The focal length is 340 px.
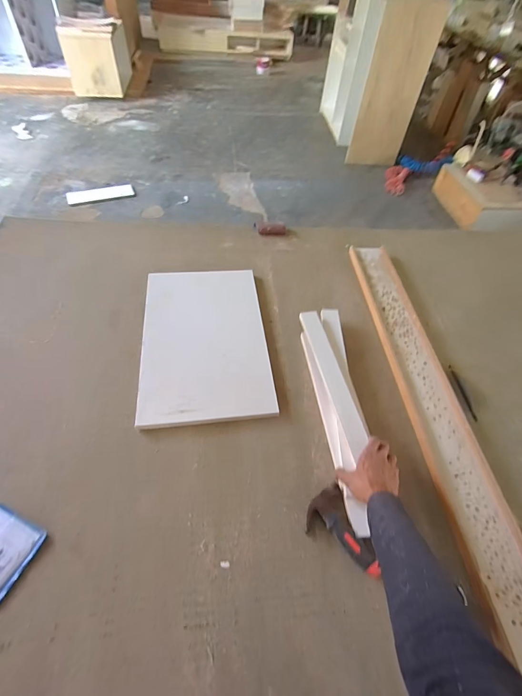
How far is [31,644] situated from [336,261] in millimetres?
1102

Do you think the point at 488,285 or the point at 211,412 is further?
the point at 488,285

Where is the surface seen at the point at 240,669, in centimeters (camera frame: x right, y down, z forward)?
(-3.0, 47.2, 50.0)

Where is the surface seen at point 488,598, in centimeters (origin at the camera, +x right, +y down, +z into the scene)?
(37.4, 41.2, 56.0)

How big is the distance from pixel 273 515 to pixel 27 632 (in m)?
0.411

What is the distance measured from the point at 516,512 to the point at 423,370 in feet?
1.102

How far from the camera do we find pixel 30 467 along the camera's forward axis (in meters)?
0.659

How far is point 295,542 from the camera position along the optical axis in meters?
0.607

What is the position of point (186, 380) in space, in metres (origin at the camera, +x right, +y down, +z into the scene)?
(-0.170, 0.075, 0.782)

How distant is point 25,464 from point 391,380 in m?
0.811

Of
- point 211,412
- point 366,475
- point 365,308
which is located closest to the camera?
point 366,475

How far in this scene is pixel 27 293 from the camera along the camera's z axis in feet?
3.008

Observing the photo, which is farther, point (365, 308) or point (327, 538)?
point (365, 308)

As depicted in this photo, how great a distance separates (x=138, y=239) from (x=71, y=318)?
0.363m

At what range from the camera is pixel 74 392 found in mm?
760

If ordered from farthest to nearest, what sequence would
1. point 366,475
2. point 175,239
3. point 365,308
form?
point 175,239, point 365,308, point 366,475

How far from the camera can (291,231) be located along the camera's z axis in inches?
46.83

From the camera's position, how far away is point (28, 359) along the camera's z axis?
2.606 ft

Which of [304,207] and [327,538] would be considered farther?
[304,207]

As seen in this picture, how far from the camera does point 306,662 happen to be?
51.2 centimetres

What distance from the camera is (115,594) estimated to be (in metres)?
0.551

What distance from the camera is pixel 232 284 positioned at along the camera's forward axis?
3.218ft

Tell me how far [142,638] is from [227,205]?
8.265 ft
